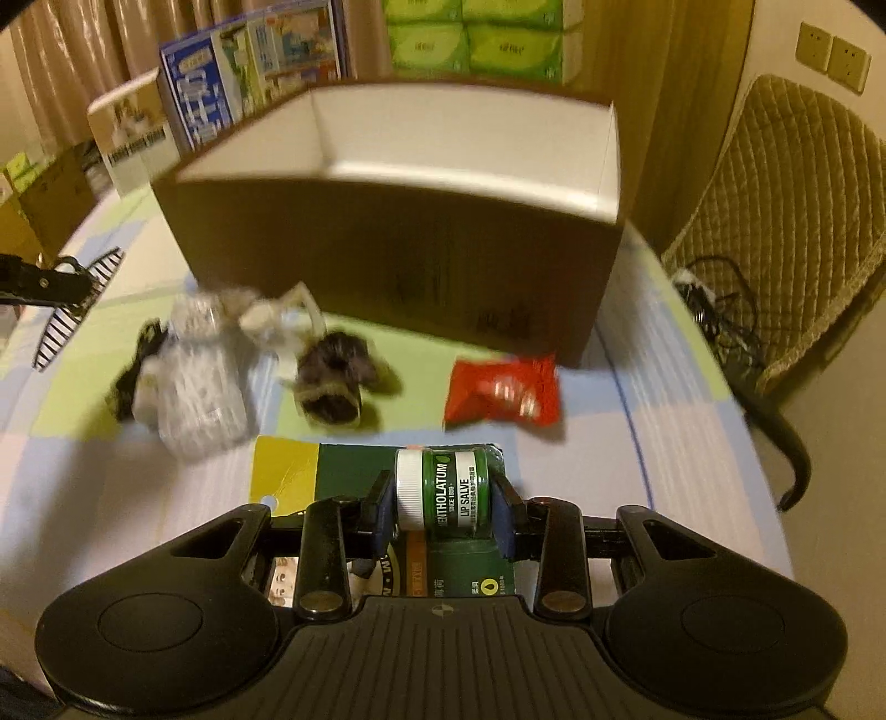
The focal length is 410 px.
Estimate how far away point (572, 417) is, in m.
0.245
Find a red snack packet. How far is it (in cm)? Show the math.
Location: (501, 390)
Edges: (448, 394), (560, 392)
Size in the image = sqrt((560 - 448)^2 + (394 - 392)^2) = 112 px
Actual size ≈ 6.5 cm
Depth = focal length * actual size / size in the image = 410 * 6.5 / 112 = 23.8 cm
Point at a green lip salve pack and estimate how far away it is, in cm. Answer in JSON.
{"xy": [443, 492], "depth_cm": 13.3}
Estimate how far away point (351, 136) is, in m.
0.421
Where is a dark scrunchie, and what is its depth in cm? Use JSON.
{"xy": [338, 381], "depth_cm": 22.0}
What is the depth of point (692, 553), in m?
0.069
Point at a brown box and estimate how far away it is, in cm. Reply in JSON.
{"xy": [387, 249], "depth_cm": 23.2}
